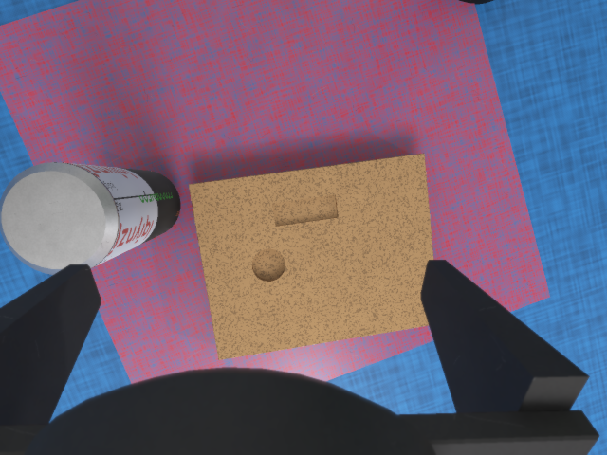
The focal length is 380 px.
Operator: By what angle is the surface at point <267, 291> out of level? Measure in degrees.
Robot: 0°.
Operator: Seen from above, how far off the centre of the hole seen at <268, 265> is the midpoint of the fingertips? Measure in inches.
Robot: 1.3 inches.
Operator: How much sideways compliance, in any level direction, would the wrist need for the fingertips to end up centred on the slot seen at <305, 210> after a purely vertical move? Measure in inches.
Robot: 1.3 inches.
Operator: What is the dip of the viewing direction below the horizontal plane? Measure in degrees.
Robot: 81°.
